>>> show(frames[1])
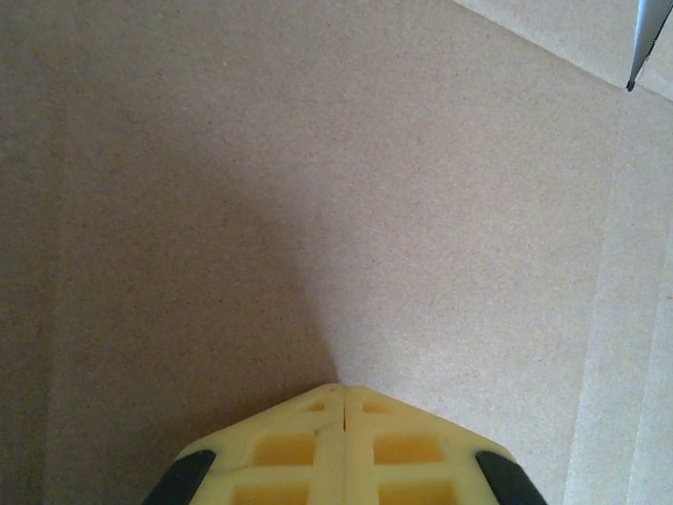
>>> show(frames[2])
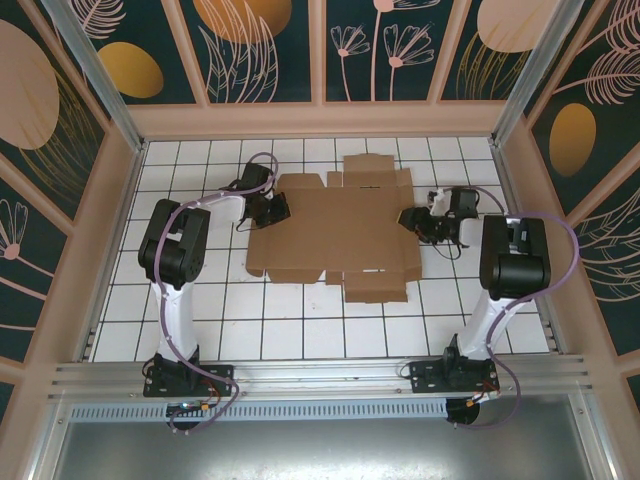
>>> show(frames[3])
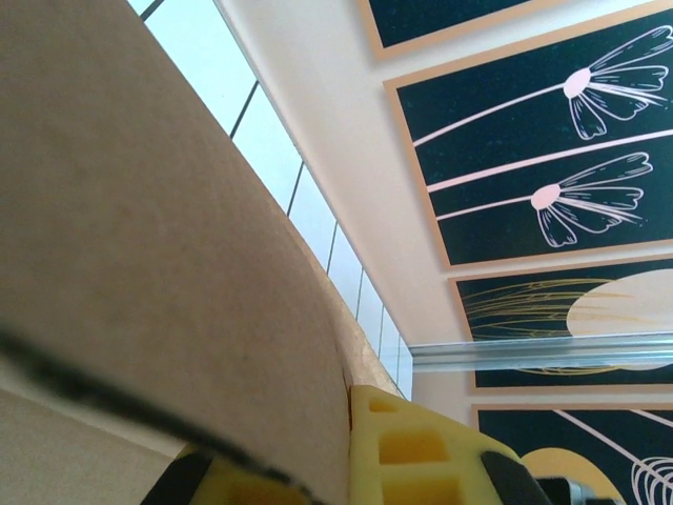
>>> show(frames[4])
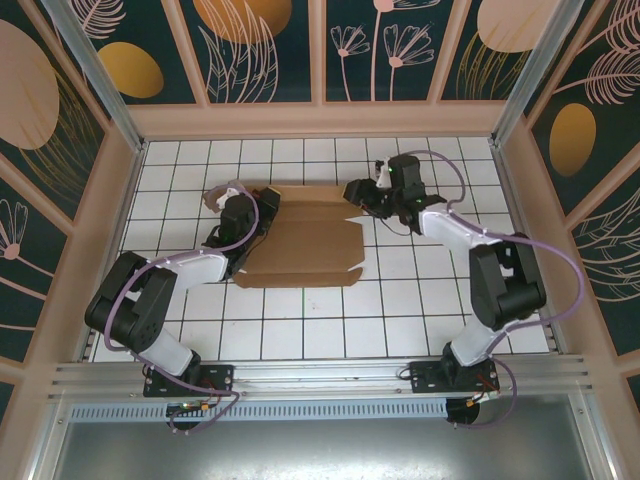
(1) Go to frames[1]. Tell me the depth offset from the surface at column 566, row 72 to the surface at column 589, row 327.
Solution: 24 millimetres
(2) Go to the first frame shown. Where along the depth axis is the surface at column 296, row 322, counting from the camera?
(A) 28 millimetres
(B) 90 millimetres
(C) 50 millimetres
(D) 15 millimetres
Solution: B
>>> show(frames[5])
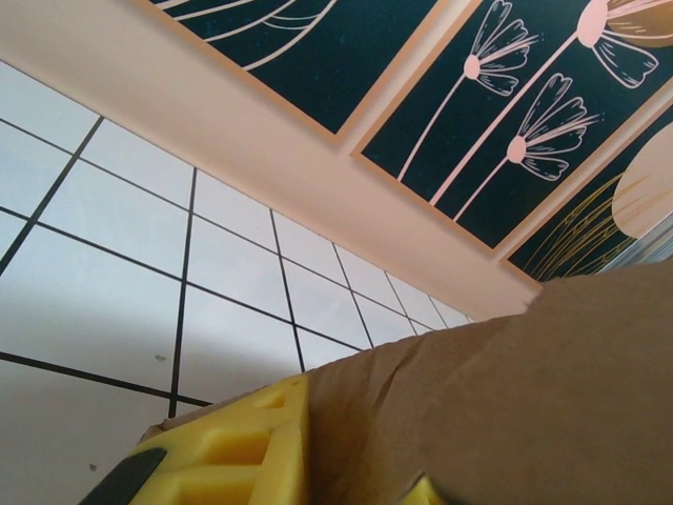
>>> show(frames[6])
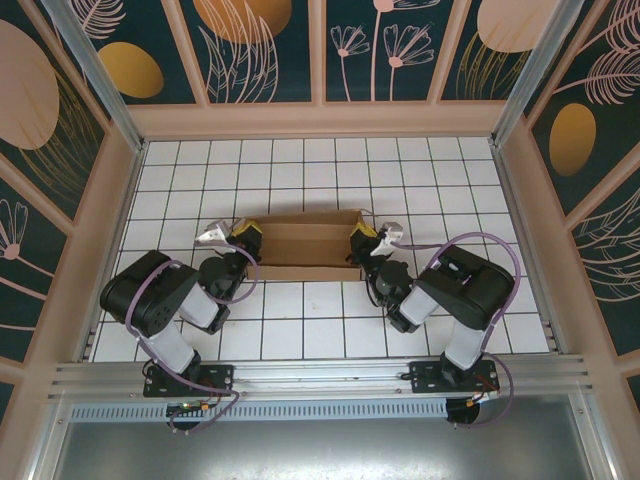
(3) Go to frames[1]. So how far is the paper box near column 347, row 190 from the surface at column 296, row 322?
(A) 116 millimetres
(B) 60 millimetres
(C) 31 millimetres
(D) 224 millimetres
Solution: C
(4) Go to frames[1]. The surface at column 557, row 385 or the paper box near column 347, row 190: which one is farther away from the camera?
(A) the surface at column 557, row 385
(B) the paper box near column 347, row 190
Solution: A
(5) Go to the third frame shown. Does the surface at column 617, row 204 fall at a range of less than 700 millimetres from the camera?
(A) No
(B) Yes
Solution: B
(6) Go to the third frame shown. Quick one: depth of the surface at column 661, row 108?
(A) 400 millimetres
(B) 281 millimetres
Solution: A
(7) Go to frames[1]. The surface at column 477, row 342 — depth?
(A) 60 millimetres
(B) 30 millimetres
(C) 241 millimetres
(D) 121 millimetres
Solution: D
